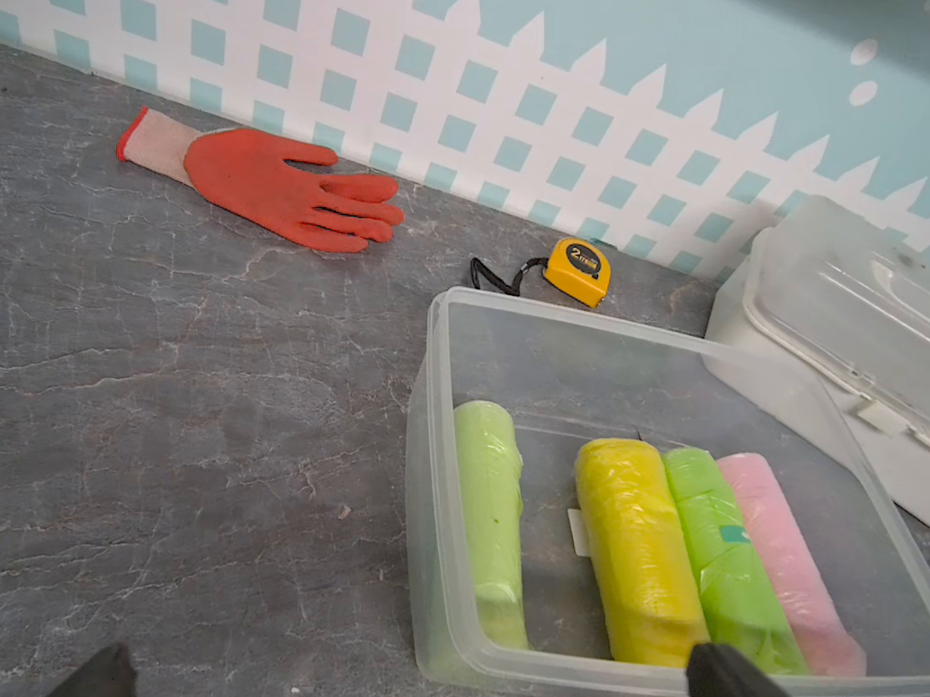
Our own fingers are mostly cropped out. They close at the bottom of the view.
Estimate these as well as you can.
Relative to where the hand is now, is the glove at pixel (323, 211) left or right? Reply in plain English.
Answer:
The answer is left.
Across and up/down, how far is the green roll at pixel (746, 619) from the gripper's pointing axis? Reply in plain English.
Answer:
The sideways and vertical offset from the gripper's axis to the green roll at pixel (746, 619) is 19.3 cm to the right and 17.6 cm down.
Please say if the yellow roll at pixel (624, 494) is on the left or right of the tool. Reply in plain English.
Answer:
Confirmed: right.
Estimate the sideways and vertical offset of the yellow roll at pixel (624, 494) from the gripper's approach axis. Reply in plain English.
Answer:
It's 13.2 cm to the right and 12.9 cm down.
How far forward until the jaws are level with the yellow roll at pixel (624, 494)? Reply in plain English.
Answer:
Close to 20.7 cm.
